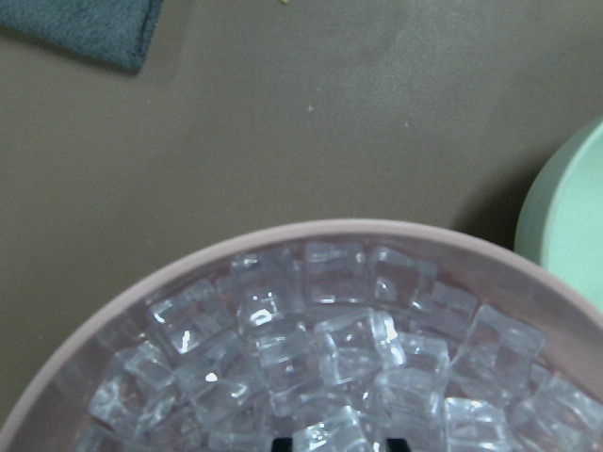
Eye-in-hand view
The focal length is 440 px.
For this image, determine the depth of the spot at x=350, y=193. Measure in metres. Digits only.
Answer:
0.206
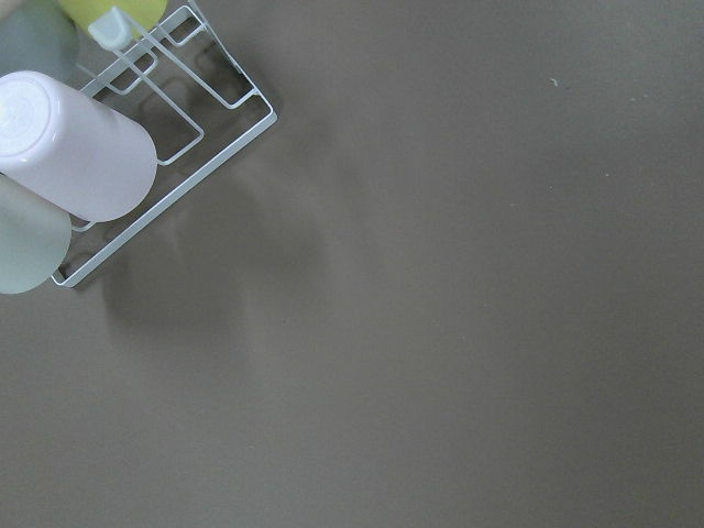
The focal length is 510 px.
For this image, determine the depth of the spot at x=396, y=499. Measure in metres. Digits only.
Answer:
0.378
